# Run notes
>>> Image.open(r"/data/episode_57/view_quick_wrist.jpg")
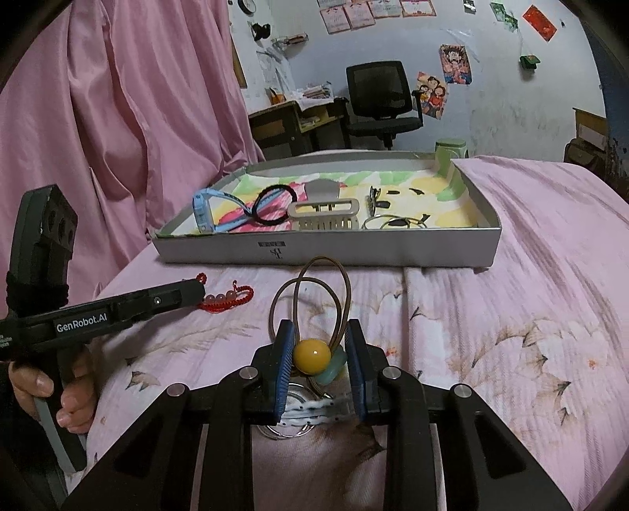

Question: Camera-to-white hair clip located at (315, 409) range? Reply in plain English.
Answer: The white hair clip located at (315, 409) sits about 10.1 cm away.

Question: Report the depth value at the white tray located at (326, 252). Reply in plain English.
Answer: The camera is 18.1 cm from the white tray located at (326, 252).

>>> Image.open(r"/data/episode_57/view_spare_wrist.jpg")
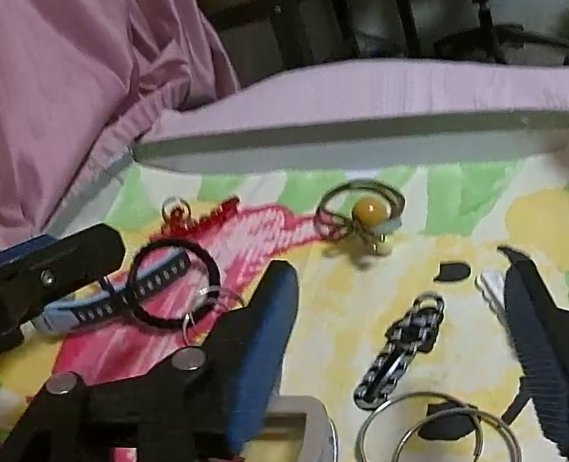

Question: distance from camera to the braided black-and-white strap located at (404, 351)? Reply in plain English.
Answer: Its depth is about 17.6 cm.

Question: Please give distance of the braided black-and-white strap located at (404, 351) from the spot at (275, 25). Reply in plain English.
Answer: About 83.0 cm apart.

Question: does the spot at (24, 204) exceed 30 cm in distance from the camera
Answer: yes

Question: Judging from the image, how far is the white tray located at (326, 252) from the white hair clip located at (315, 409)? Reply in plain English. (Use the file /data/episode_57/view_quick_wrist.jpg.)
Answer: Looks like 11.3 cm.

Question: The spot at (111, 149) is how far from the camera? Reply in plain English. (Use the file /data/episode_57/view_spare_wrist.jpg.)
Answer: 74.7 cm from the camera.

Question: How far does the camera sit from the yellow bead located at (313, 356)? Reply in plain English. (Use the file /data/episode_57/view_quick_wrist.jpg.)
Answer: Looks like 10.5 cm.

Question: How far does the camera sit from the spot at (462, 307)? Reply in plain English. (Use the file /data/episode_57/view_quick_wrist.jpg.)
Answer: Its depth is about 12.7 cm.

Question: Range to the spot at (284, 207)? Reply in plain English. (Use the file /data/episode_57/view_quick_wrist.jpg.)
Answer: Close to 29.5 cm.

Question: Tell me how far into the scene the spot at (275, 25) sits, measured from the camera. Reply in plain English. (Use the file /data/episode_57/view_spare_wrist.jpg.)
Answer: I'd estimate 86.2 cm.

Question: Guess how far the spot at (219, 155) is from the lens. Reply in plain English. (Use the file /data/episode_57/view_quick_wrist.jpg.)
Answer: 80.3 cm or so.

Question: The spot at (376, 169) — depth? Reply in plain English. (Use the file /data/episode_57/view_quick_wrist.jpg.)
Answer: Around 35.1 cm.

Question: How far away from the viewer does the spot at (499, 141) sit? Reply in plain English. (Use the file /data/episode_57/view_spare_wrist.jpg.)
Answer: Looks like 24.4 cm.

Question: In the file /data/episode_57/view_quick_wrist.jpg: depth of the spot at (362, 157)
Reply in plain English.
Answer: Its depth is about 35.3 cm.

